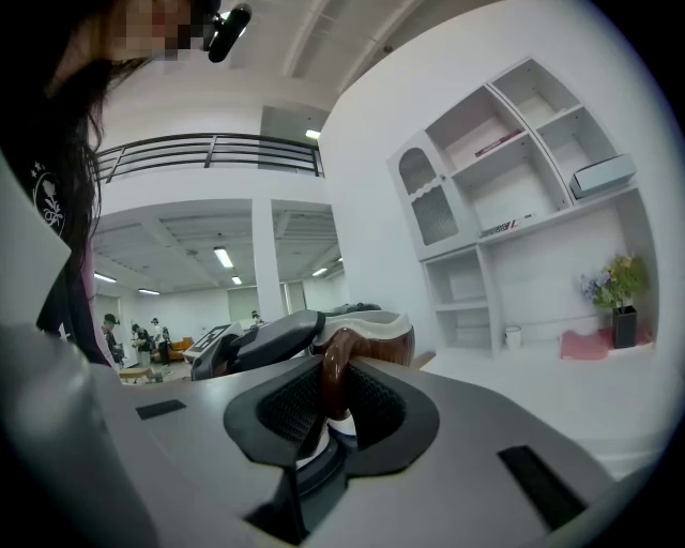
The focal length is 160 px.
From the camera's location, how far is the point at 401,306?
49.37 inches

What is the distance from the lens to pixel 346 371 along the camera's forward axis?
9.5cm

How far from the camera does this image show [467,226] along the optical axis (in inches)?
22.37

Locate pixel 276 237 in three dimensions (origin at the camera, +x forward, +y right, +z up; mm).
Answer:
(2911, -1232, 690)

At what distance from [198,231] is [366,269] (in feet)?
9.622

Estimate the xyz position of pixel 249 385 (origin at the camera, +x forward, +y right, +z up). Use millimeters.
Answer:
(61, -43, -53)

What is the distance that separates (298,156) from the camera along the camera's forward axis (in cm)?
225.8

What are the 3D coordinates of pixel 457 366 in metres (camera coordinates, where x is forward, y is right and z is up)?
(0.578, 0.521, -0.420)

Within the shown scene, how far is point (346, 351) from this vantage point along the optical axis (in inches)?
3.96

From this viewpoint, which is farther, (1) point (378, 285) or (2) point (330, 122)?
(2) point (330, 122)

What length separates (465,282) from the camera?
80.4 cm

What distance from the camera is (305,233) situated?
330.0 cm

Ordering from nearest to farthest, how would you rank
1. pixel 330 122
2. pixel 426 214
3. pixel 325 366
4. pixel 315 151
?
pixel 325 366 → pixel 426 214 → pixel 330 122 → pixel 315 151

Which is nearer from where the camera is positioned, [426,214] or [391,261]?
[426,214]

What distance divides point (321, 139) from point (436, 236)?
2.659 metres

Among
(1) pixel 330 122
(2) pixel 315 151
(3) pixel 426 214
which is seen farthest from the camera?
(2) pixel 315 151

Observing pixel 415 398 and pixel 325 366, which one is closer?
pixel 415 398

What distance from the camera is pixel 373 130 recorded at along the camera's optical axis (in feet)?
4.101

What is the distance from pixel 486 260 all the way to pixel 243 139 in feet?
10.814

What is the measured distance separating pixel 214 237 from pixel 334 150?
2.618 meters

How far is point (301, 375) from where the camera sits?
79 millimetres

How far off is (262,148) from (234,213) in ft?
3.726

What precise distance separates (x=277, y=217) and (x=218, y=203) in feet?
3.218
